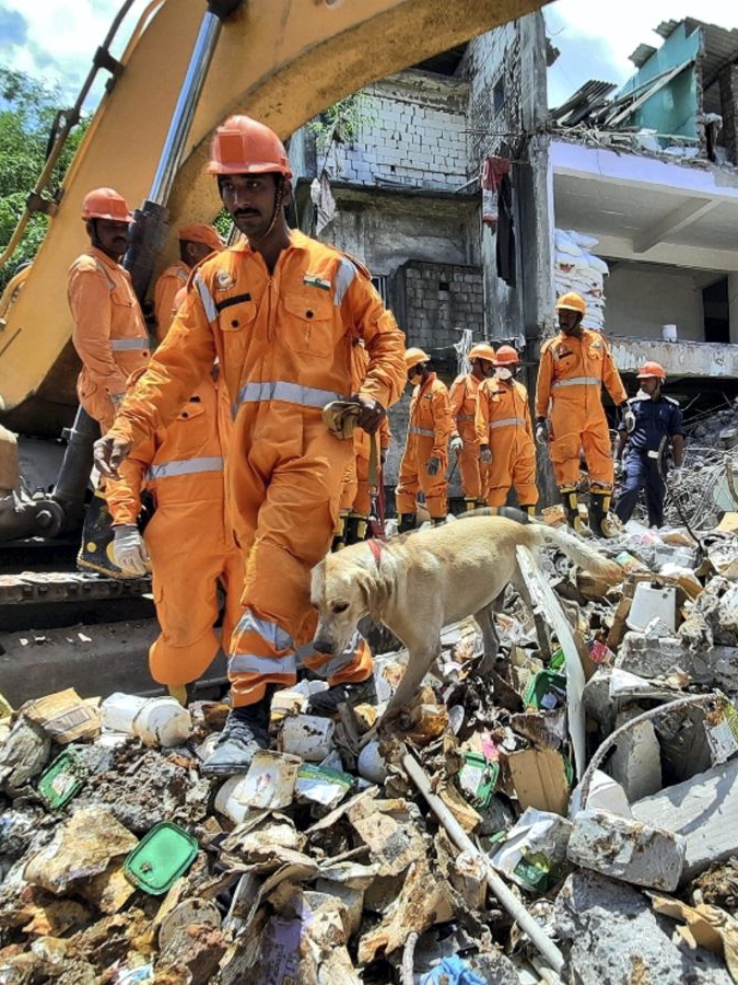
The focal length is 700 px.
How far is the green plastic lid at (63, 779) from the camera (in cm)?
247.7
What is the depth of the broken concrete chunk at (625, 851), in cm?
192.5
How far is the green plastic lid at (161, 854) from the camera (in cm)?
216.2
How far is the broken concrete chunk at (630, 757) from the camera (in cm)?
234.8
